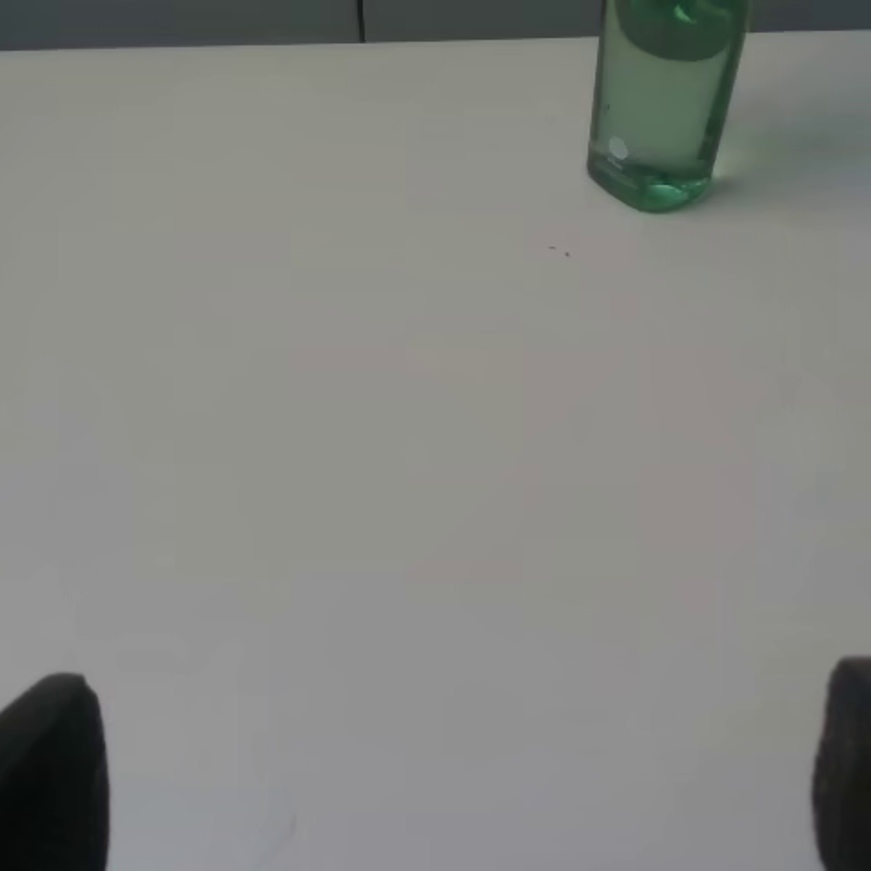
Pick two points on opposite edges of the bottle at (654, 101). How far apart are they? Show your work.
True size ~ 6.4 cm
Endpoints: (595, 95), (727, 109)
Apparent size = sqrt((727 - 595)**2 + (109 - 95)**2) = 133 px
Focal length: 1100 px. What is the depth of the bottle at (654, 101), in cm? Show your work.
Distance = focal length * true size / apparent size = 1100 * 6.4 / 133 = 52.9 cm
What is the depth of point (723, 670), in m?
0.409
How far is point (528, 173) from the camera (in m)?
0.594
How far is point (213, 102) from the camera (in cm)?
63.8
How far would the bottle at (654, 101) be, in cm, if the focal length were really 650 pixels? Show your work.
Distance = focal length * true size / apparent size = 650 * 6.4 / 133 = 31.3 cm
